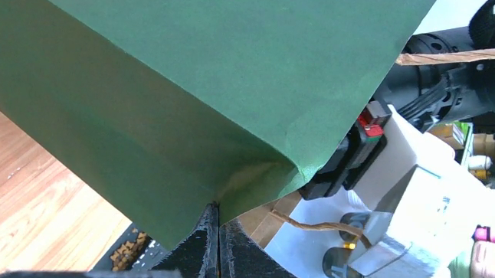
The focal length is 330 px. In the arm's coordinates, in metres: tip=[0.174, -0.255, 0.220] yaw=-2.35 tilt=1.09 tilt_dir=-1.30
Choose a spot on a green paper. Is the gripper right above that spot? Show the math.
Green paper: pixel (190, 88)
Where the gripper would land: (56, 184)
Error right in the image ~ -0.036 m (measured in the arm's xy plane; from this camera angle, the point appears right of the landing spot)
Error up in the image ~ 0.045 m
Image right, in the arm's axes = (cos(yaw), sin(yaw)) = (cos(-2.35), sin(-2.35)) = (-0.703, -0.711)
Image up, in the arm's axes = (-sin(yaw), cos(yaw)) = (0.711, -0.703)
Move = error right * image right + error up * image up = -0.036 * (-0.703, -0.711) + 0.045 * (0.711, -0.703) = (0.057, -0.006) m
Target = tip + move = (0.174, -0.255) + (0.057, -0.006) = (0.231, -0.261) m
Distance to move = sqrt(0.057**2 + (-0.006)**2) = 0.057 m
Lined up (within 0.02 m)? 0.057 >= 0.02, so no
